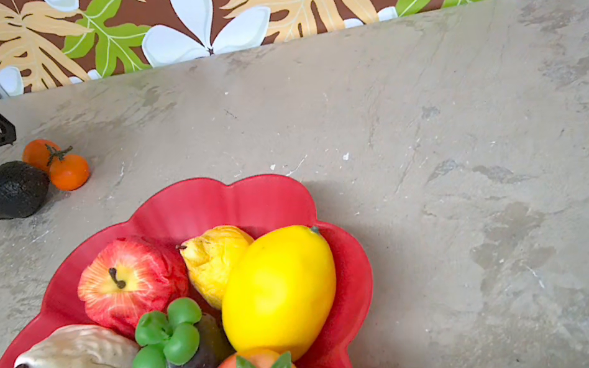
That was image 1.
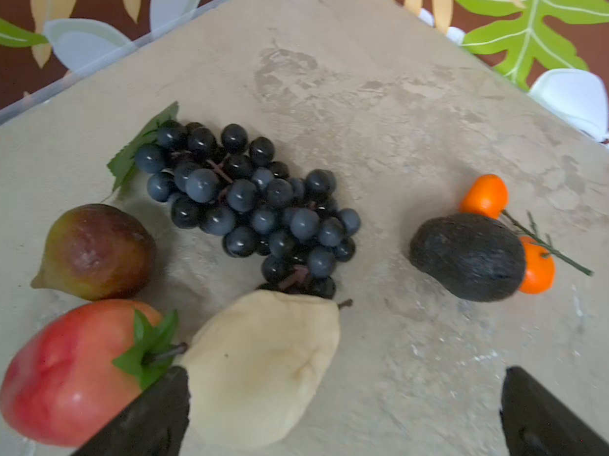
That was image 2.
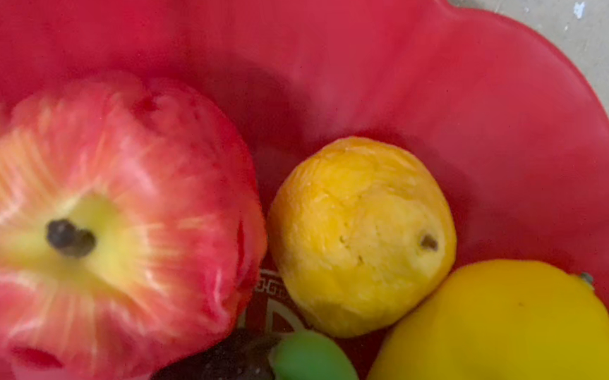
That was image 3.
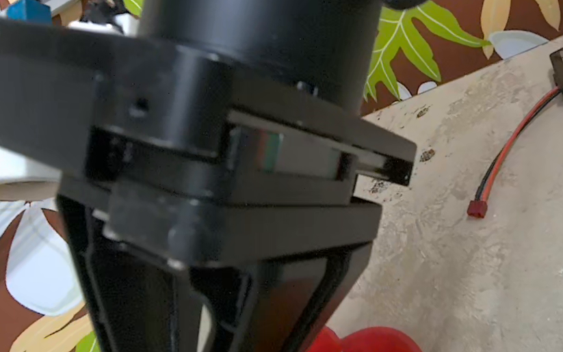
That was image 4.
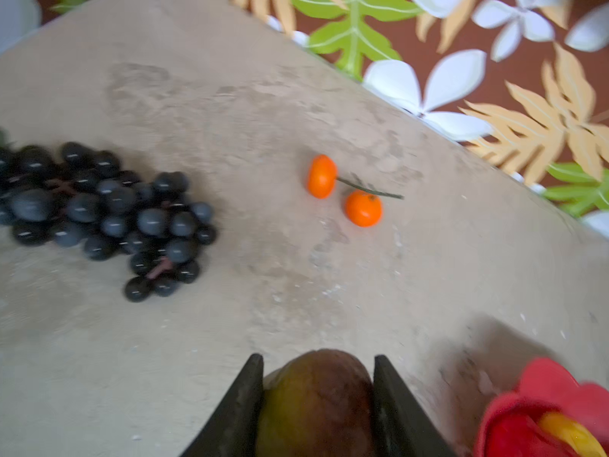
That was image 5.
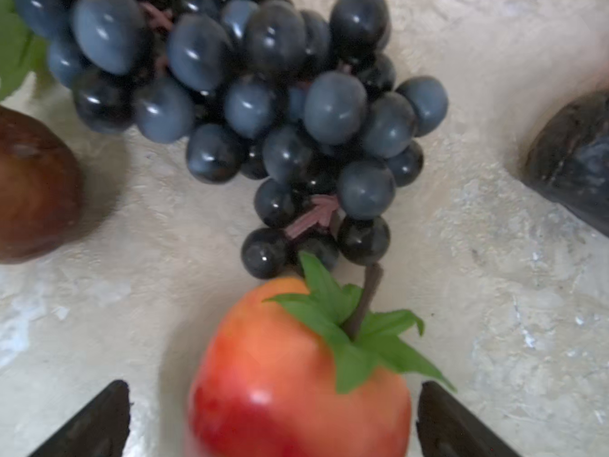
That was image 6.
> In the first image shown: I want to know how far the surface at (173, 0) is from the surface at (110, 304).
Around 48.1 centimetres.
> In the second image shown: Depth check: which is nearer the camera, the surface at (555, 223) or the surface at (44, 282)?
Going with the surface at (44, 282).
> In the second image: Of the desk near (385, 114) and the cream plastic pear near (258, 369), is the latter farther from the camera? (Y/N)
N
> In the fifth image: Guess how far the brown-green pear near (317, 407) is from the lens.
7.4 centimetres from the camera.
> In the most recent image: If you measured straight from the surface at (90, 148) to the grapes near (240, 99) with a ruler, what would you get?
8.0 centimetres
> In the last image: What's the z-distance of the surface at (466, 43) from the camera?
Estimated at 15.3 centimetres.
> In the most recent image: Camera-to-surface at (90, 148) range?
12.0 centimetres from the camera.
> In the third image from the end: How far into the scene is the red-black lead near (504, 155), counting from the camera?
About 37.6 centimetres from the camera.
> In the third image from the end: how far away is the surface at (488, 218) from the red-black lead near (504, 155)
Just about 6.5 centimetres.
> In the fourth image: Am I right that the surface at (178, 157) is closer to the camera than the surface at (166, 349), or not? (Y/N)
Y
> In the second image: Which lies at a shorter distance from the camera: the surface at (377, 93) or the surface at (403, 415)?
The surface at (403, 415) is closer to the camera.
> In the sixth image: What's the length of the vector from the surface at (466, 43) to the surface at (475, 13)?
Around 1.7 centimetres, point to point.
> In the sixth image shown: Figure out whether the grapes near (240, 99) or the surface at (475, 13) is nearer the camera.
The grapes near (240, 99) are nearer the lens.
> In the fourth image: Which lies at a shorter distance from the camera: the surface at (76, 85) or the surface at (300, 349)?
the surface at (76, 85)
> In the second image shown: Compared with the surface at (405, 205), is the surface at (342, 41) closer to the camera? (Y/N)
N
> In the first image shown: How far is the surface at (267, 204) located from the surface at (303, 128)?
Looks like 13.7 centimetres.
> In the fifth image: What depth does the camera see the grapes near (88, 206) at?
About 17.4 centimetres from the camera.
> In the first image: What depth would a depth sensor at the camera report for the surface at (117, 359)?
24.2 centimetres from the camera.
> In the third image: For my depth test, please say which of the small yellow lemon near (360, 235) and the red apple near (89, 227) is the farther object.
Looks like the small yellow lemon.
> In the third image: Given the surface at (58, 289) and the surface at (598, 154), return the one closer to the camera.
the surface at (58, 289)
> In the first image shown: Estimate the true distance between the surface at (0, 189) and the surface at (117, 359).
roughly 30.5 centimetres
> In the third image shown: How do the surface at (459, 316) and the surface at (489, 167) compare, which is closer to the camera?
It's the surface at (459, 316).
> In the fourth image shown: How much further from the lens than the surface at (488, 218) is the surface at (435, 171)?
by 9.5 centimetres
